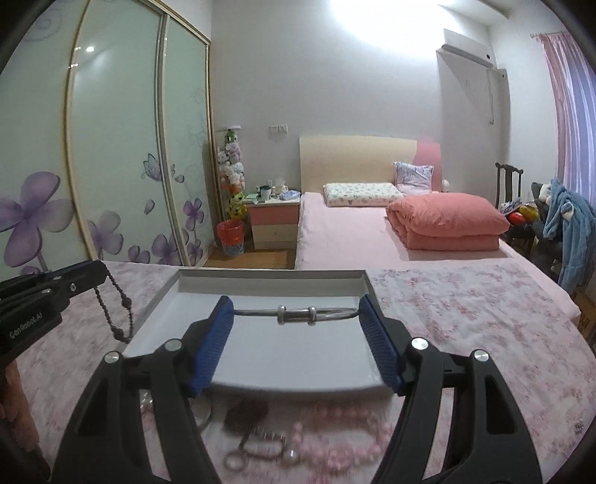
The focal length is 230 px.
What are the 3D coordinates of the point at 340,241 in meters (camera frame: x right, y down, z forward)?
(0.240, -0.010, 1.255)

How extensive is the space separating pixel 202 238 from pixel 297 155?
3.925ft

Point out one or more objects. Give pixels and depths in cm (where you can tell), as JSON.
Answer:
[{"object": "pink bead necklace", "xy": [343, 443]}, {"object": "silver bangle", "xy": [294, 315]}, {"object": "dark bracelet", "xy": [246, 413]}, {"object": "tray", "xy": [268, 276], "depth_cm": 36.8}]

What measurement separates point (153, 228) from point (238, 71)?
1751mm

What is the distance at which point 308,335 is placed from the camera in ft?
0.915

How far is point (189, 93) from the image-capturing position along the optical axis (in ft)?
4.974

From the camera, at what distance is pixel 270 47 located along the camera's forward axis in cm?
166.5

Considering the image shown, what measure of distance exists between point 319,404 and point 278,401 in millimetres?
41

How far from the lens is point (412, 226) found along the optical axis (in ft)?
3.515

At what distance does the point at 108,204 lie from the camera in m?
0.882

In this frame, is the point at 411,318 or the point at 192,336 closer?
the point at 192,336

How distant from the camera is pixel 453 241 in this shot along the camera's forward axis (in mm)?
1034

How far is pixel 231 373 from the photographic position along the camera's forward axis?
224 millimetres

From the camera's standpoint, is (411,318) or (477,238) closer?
(411,318)

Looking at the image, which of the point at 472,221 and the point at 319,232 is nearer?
the point at 472,221

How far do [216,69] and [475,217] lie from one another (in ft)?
8.501

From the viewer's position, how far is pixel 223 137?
1978 millimetres

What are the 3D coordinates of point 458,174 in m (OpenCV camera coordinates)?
(1.830, -0.773, 2.041)
